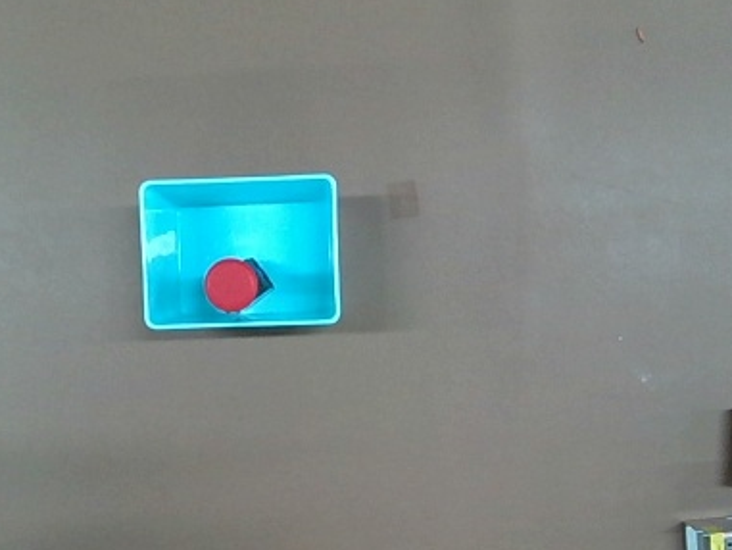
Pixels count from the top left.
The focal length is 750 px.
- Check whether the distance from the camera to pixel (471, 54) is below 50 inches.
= yes
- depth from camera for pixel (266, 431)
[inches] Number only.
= 24
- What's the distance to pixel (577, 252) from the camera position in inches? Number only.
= 24
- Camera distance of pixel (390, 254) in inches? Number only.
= 24
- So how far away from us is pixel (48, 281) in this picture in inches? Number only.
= 24
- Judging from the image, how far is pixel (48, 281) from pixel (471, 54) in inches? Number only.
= 15
